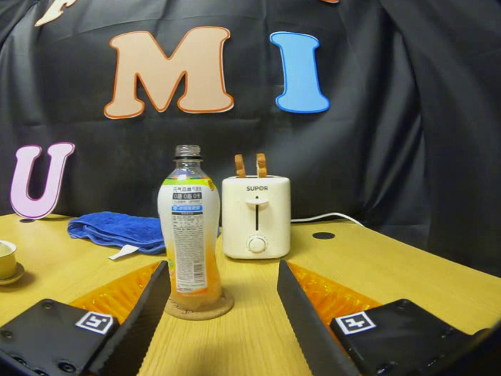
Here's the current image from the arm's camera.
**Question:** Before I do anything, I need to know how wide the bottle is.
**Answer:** Maybe 6 cm.

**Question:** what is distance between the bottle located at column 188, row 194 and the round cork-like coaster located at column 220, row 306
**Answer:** Straight line: 17 cm.

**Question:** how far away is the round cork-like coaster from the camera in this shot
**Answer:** 24 cm or so.

